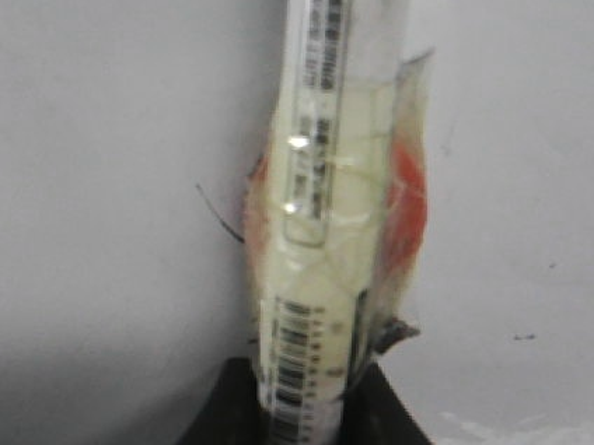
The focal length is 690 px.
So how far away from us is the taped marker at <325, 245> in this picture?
91 mm
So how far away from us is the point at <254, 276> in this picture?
105 mm
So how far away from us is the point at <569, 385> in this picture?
133 mm
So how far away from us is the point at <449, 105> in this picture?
112 mm
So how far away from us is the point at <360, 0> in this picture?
82 mm
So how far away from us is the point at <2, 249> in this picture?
118 mm
